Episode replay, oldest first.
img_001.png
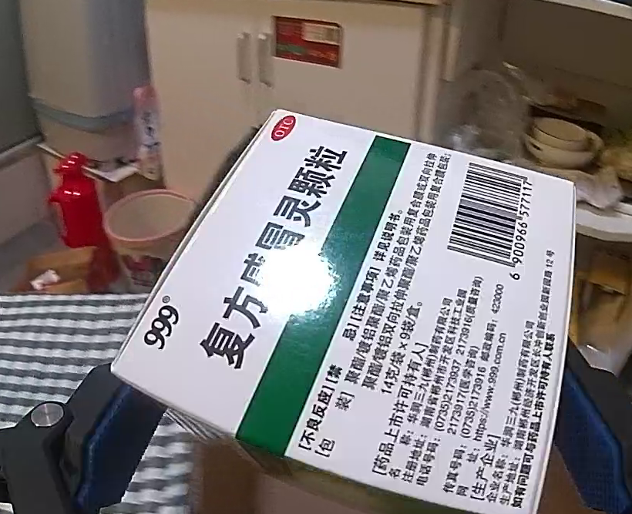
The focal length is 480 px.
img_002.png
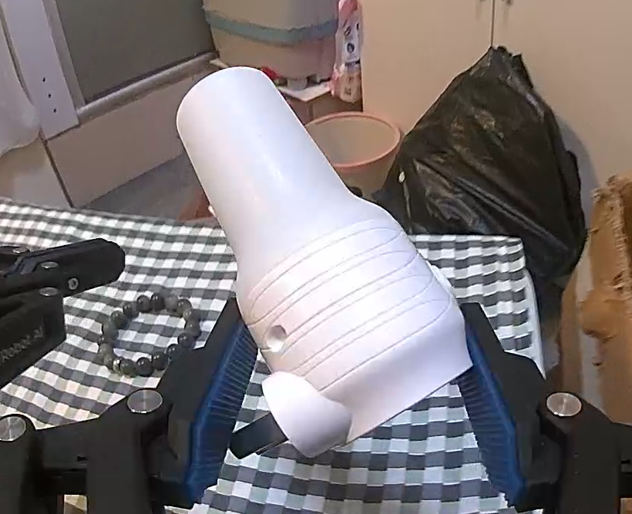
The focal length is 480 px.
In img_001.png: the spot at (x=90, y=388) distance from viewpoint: 85mm
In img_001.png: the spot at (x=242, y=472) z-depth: 323mm
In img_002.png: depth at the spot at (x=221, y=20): 1177mm
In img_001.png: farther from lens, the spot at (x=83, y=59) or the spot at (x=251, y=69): the spot at (x=83, y=59)
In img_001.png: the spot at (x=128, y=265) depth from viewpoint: 1108mm
